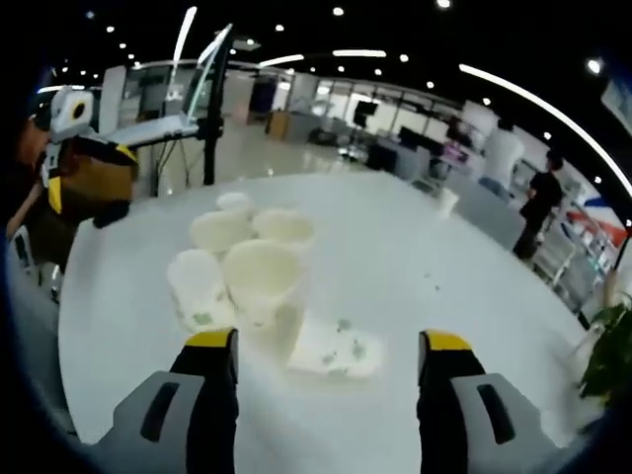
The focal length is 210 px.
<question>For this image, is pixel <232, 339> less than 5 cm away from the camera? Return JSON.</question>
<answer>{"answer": false}</answer>
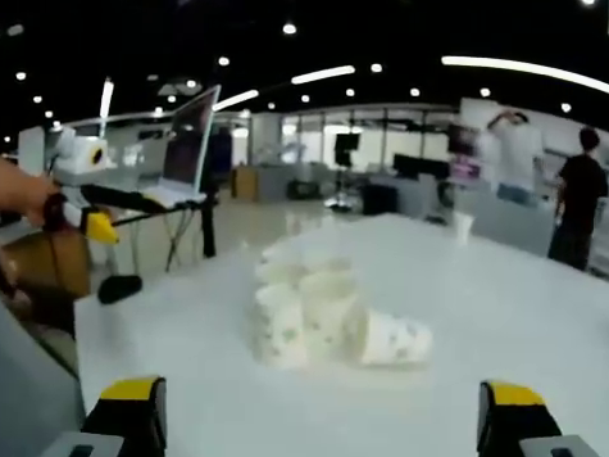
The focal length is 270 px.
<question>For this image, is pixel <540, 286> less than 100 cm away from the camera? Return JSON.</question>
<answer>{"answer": true}</answer>
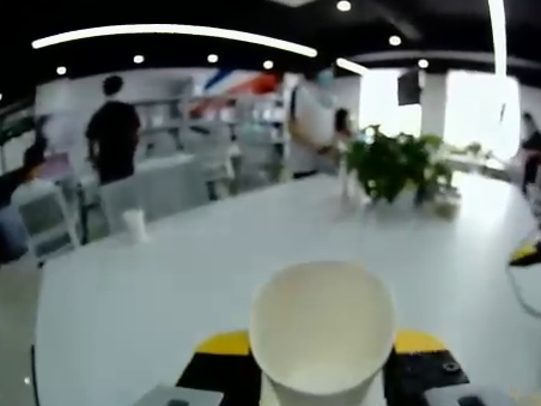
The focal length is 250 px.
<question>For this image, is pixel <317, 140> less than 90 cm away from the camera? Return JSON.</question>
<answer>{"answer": false}</answer>
